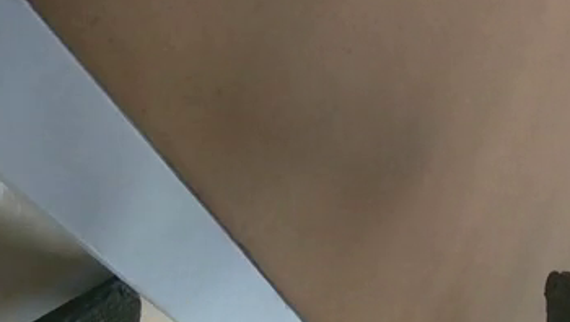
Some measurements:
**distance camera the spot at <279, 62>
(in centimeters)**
~14.8 centimeters.

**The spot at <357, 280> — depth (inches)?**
~8.0 inches.

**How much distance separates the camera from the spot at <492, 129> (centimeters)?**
~21.7 centimeters.

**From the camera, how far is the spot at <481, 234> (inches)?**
~9.6 inches.

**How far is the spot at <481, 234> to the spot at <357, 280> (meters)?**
~0.064 meters.

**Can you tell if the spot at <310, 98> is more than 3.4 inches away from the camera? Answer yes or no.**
Yes.

